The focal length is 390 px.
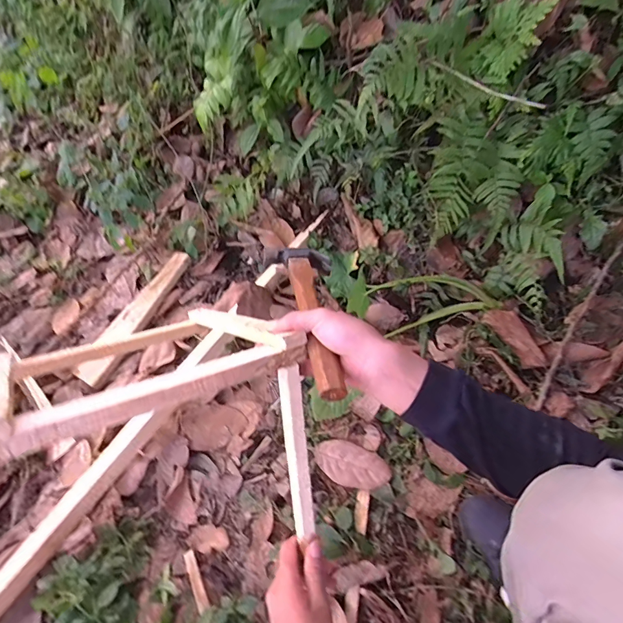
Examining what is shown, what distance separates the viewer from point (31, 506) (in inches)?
26.75

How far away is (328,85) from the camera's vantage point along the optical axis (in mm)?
736

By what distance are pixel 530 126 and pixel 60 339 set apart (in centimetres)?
96.2

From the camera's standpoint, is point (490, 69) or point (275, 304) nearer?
point (490, 69)

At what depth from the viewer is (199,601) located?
23.09 inches

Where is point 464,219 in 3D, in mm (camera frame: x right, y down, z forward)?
(261, -157, 668)

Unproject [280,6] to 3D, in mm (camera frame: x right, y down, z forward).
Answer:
(-50, -485, 623)

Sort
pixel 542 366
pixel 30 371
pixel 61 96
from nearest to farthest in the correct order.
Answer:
1. pixel 30 371
2. pixel 542 366
3. pixel 61 96

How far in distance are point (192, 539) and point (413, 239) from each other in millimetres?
666

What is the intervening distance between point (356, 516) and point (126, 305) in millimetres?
673

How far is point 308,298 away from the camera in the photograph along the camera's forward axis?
0.468 meters

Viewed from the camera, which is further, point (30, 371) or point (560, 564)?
point (30, 371)

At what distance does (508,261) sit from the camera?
0.681 metres

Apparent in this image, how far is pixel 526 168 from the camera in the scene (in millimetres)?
626

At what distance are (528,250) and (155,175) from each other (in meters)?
0.914

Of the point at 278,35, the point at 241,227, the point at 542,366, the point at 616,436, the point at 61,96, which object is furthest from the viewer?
the point at 61,96

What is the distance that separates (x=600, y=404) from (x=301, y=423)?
1.592 ft

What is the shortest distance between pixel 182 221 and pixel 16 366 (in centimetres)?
60.0

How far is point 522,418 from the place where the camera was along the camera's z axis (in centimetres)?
36.5

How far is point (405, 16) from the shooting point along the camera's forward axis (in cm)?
69.6

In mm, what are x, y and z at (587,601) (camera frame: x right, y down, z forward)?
(130, 136, 184)

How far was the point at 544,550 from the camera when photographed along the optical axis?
216mm
